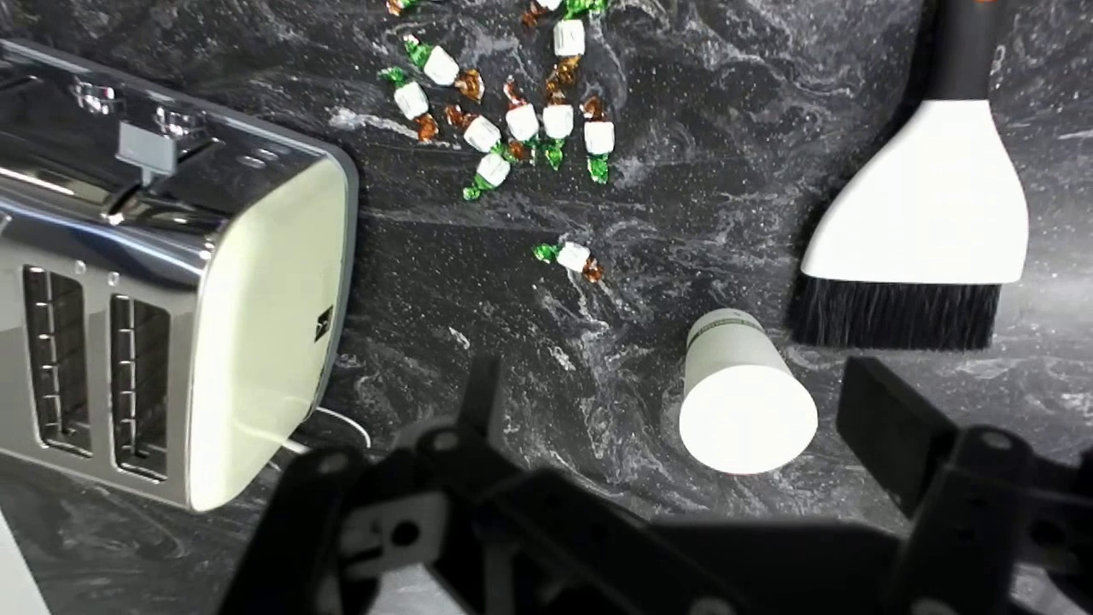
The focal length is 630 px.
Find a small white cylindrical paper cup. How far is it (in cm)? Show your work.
Location: (744, 392)
Edge pixels: (680, 436), (784, 361)
Span in the image = √((784 - 680)² + (436 - 361)²) = 128 px
True span ≈ 8.4 cm
Distance from the camera = focal length × true span / span in the image = 630 × 8.4 / 128 = 41.3 cm
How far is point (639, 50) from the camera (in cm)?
42.5
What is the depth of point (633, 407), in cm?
54.8
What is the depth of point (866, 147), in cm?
43.9
